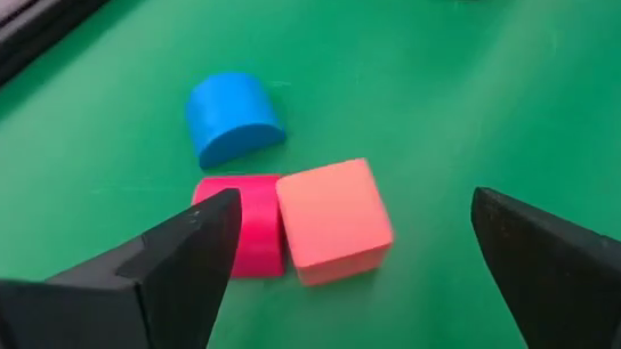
(1) Gripper-to-salmon cube alignment offset, please.
Solution: 0.007 m left / 0.001 m down
(2) The blue half-round block right of the gripper?
A: No
B: Yes
Solution: A
(3) How much does the wrist need to advance for the fingertips to be even with the blue half-round block?
A: 0.062 m
B: 0.040 m
Solution: B
(4) Say the depth of the salmon cube.
A: 0.016 m
B: 0.107 m
C: 0.057 m
D: 0.030 m
Solution: B
